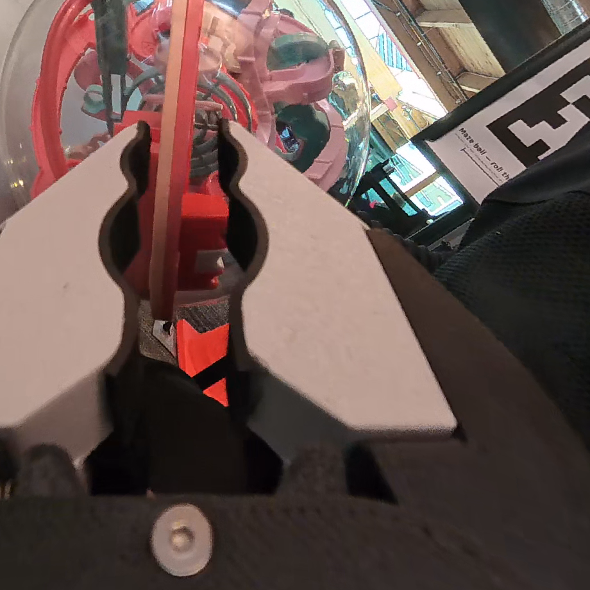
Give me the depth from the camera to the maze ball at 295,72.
Roughly 6.6 in from the viewpoint.
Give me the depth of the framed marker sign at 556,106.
Roughly 29.4 in from the viewpoint.
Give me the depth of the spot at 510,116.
Roughly 30.0 in from the viewpoint.
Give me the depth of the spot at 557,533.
Roughly 2.6 in from the viewpoint.
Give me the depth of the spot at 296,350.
Roughly 3.0 in from the viewpoint.
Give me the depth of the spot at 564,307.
Roughly 12.3 in from the viewpoint.
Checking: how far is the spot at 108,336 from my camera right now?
2.9 in, roughly.
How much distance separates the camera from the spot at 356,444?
Approximately 2.8 in.
